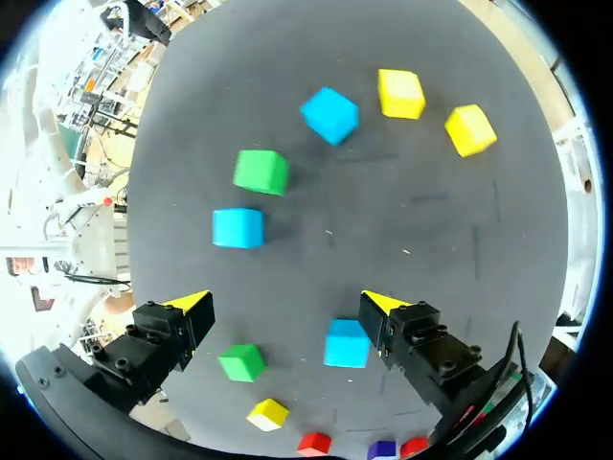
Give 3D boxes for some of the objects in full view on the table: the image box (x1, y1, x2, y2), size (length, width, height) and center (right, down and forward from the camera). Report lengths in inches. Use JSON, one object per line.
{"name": "yellow cube", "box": [378, 69, 425, 119], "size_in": [1.5, 1.5, 1.1], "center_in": [3.1, -4.3, 5.0]}
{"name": "blue cube", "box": [300, 87, 359, 146], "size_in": [1.4, 1.4, 1.1], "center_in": [0.8, -3.4, 5.7]}
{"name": "green cube", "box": [233, 150, 289, 196], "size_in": [1.4, 1.2, 1.2], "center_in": [-1.3, -1.8, 6.2]}
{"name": "blue cube", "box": [213, 208, 264, 249], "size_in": [1.3, 1.2, 1.2], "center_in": [-2.1, 0.0, 6.4]}

